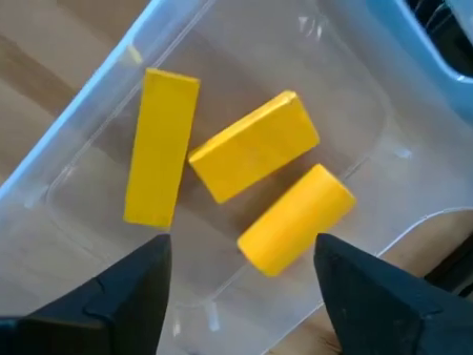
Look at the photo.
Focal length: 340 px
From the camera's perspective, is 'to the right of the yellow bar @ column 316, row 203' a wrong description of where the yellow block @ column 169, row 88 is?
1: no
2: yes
2
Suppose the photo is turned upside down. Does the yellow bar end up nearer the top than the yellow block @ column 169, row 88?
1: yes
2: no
1
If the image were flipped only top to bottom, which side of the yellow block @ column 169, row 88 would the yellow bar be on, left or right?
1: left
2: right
2
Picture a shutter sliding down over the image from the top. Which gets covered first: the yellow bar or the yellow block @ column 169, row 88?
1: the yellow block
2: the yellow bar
1
